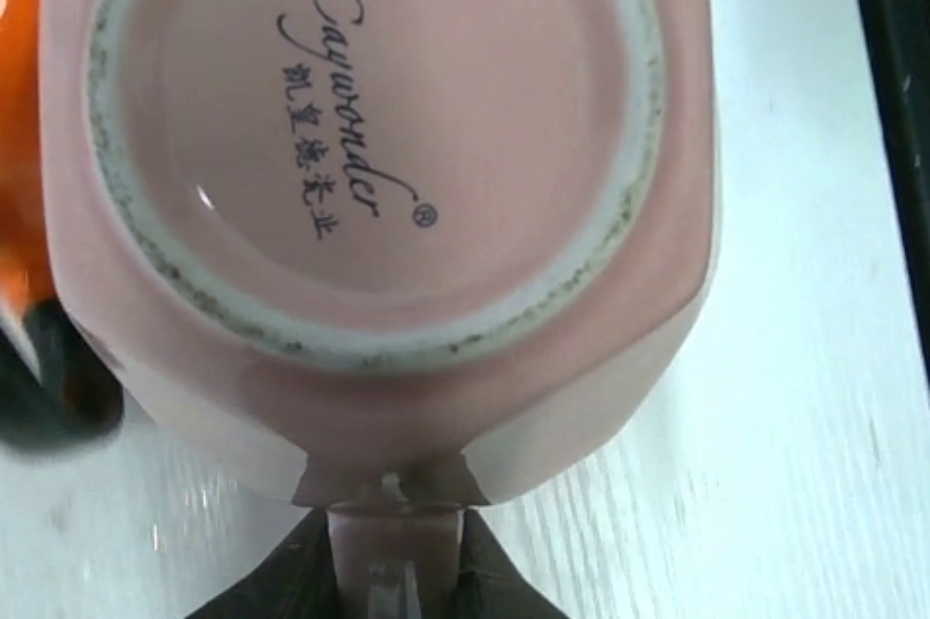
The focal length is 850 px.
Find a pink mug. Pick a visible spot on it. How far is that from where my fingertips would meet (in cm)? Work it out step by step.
Where the fingertips would meet: pixel (402, 526), depth ≈ 14.9 cm
Pink mug: pixel (382, 136), depth ≈ 7.4 cm
Ahead = object depth − fingertip depth = 7.4 − 14.9 = -7.5 cm
Right of the fingertips ≈ 0.1 cm
Down from the fingertips ≈ -4.3 cm
Straight-line distance = √(ahead² + right² + down²) = √((-7.5)² + 0.1² + (-4.3)²) = 8.6 cm
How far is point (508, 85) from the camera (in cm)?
7.3
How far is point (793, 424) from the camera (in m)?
0.191
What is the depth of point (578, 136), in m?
0.074
